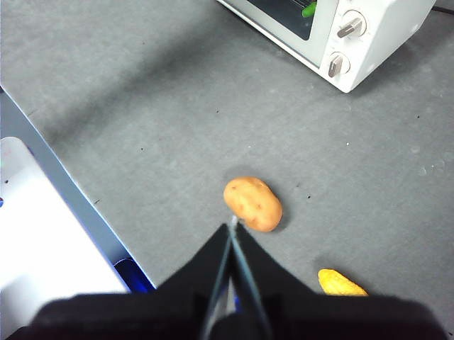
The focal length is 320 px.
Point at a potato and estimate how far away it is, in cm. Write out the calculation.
Location: (248, 196)
Endpoints: (233, 179), (274, 227)
Span in pixels = √((274 - 233)² + (227 - 179)²) = 63 px
True span ≈ 8.8 cm
Distance from the camera = focal length · true span / span in pixels = 320 · 8.8 / 63 = 44.7 cm
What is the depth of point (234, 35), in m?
0.628
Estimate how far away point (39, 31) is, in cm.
64.6
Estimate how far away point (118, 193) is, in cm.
50.2
